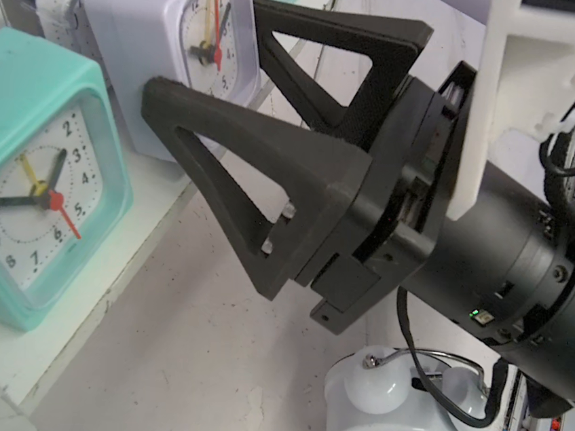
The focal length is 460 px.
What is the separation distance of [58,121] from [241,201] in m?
0.062

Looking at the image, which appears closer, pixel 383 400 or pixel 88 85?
pixel 88 85

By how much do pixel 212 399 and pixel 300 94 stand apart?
0.653 feet

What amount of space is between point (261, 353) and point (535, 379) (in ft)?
0.644

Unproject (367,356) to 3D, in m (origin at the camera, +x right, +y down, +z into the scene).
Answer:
(0.043, 0.071, 0.236)

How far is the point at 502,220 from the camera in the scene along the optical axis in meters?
0.157

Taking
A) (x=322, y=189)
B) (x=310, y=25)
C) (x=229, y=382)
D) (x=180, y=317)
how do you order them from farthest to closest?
(x=180, y=317) > (x=229, y=382) > (x=310, y=25) > (x=322, y=189)

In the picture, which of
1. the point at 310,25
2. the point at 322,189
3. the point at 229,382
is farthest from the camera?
the point at 229,382

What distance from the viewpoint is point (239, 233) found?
168 millimetres

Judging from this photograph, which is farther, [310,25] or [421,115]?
[310,25]

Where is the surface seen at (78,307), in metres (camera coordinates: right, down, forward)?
(-0.071, 0.030, 0.158)

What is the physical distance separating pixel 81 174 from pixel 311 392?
0.744ft

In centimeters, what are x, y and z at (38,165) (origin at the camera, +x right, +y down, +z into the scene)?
(-7.2, -1.3, 13.8)

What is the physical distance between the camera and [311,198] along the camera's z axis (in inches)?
5.25

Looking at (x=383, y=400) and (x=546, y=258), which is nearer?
(x=546, y=258)

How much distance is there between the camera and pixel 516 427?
0.349 meters

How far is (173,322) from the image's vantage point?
1.084ft

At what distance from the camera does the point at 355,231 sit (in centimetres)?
13.1

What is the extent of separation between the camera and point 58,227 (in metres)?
0.155

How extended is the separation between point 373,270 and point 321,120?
98 millimetres

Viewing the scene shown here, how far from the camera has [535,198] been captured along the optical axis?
0.168 meters

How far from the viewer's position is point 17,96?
0.407 feet

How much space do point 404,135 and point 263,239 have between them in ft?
0.200
